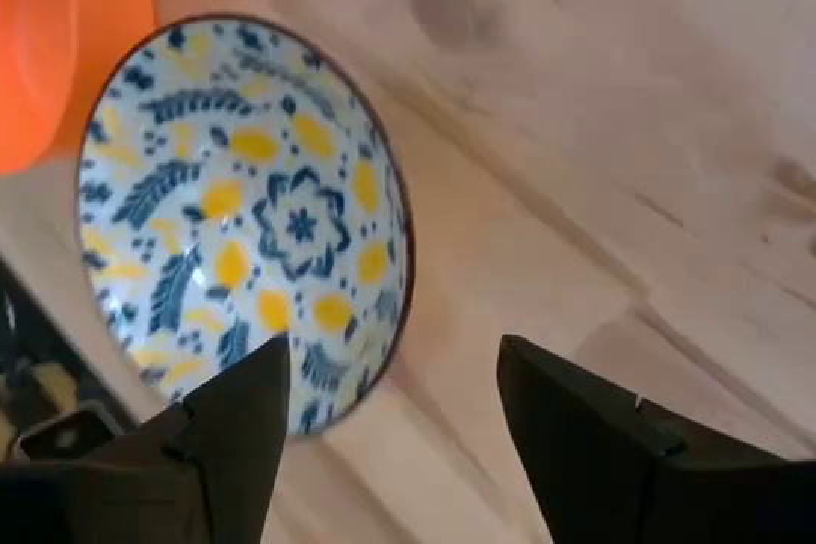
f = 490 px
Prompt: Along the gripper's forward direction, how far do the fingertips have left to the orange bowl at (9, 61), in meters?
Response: About 0.152 meters along the axis.

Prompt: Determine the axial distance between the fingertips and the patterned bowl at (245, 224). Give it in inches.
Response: Looks like 3.5 inches.

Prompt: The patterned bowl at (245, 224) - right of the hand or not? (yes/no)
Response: No.

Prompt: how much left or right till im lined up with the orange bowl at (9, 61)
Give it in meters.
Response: 0.173 meters left, approximately.

